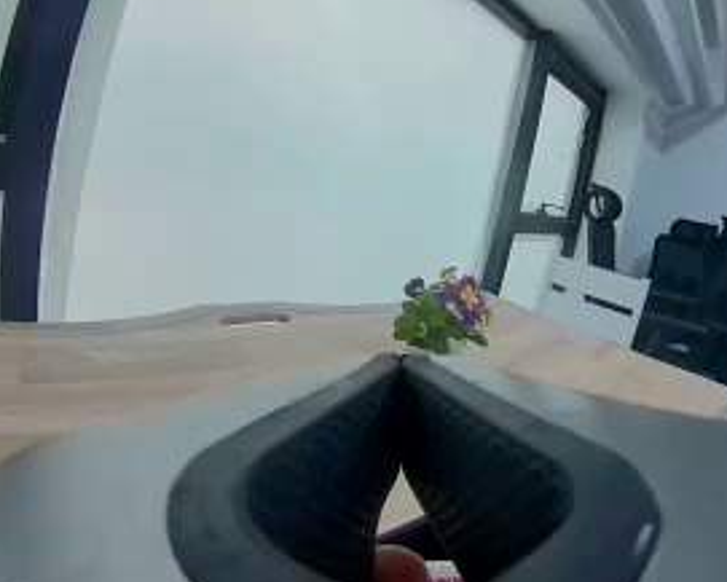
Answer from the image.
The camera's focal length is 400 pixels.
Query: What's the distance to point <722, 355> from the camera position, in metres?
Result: 1.731m
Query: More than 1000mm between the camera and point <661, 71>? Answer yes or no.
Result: yes
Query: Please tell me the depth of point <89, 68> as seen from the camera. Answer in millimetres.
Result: 631mm
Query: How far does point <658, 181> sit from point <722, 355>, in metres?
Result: 1.557m
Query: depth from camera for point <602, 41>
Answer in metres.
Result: 1.331m
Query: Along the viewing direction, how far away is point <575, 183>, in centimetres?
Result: 218.7cm
